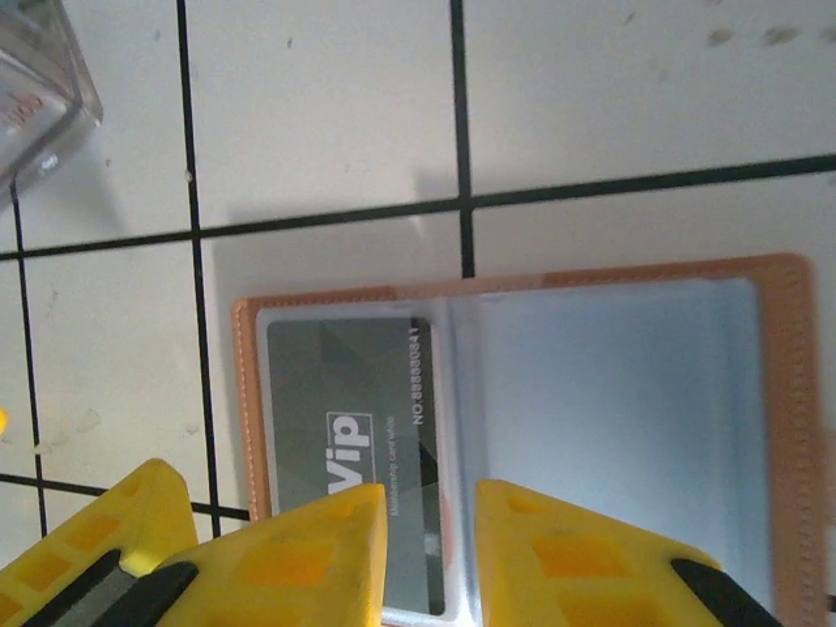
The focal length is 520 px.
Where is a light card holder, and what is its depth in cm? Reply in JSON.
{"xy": [640, 395], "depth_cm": 12.5}
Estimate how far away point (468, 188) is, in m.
0.144
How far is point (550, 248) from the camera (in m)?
0.136
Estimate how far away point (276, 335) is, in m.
0.167
